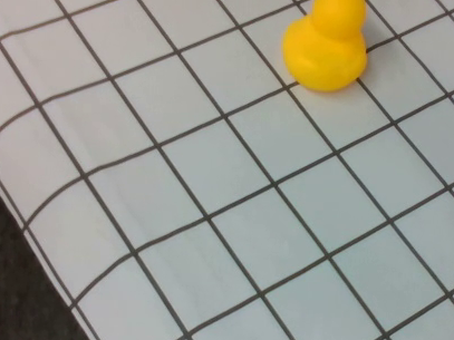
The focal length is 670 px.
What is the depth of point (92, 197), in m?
0.329
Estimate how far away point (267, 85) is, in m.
0.371
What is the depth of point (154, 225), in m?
0.327
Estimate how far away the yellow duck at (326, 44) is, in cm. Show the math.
True span: about 4.5 cm
Edge pixels: (282, 44), (365, 44)
Apparent span = 365 - 282 = 83 px
Depth = focal length * true span / apparent span = 670 * 4.5 / 83 = 36.3 cm
